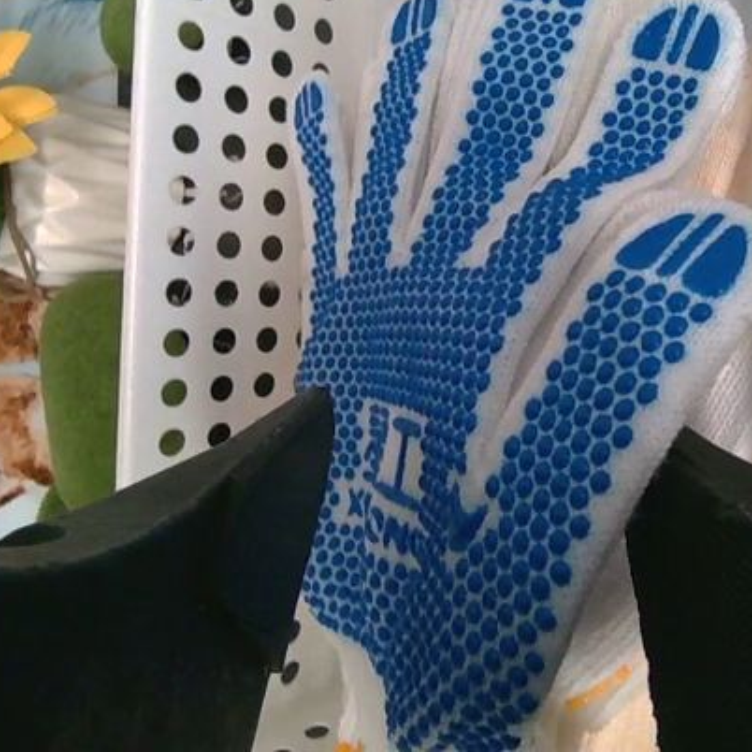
- How far is the blue-dotted glove displaced sideways from the gripper fingers in cm?
- Something like 0.6cm to the right.
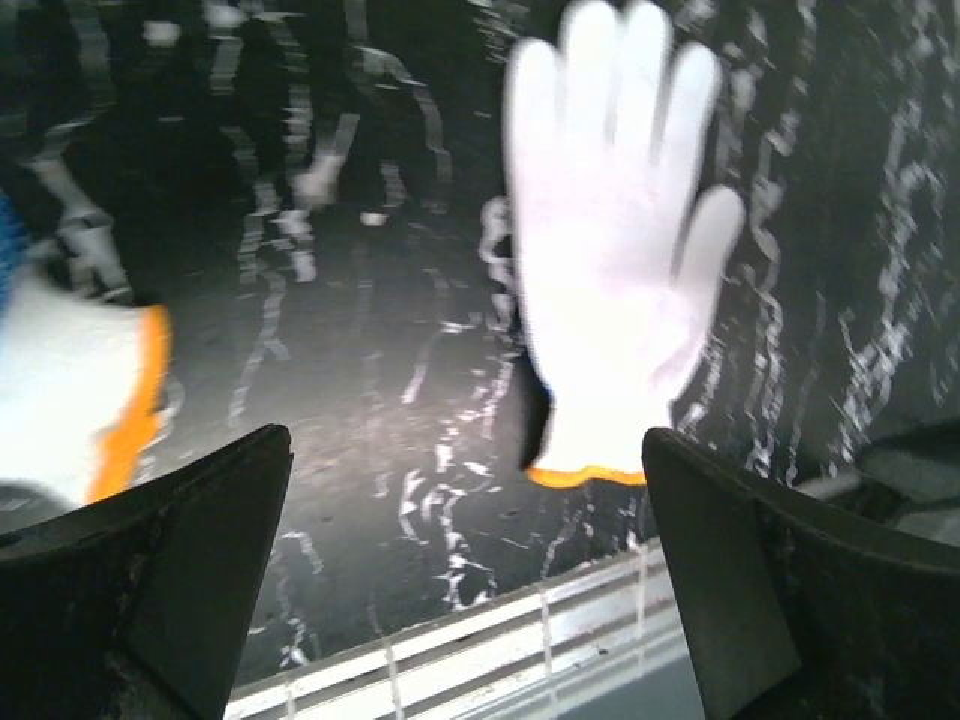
- How far is the glove at x=618, y=270 displaced sideways from the gripper fingers in cm?
- Something like 7.4cm to the right.
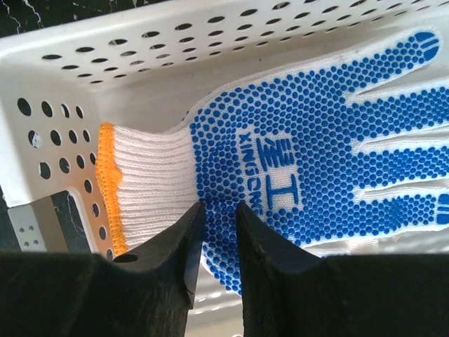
- How far is the glove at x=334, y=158 displaced sideways from the gripper fingers in cm?
- Something like 6.2cm to the right.
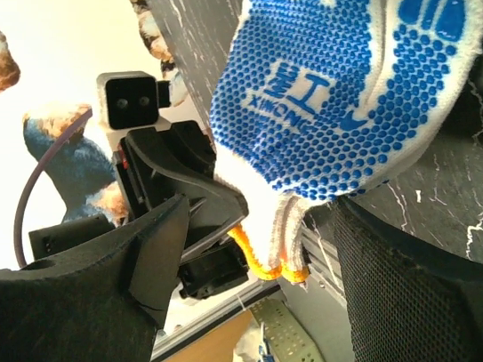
- How far is the glove at x=340, y=84 displaced sideways from the gripper fingers in cm?
- Something like 3.4cm to the right.
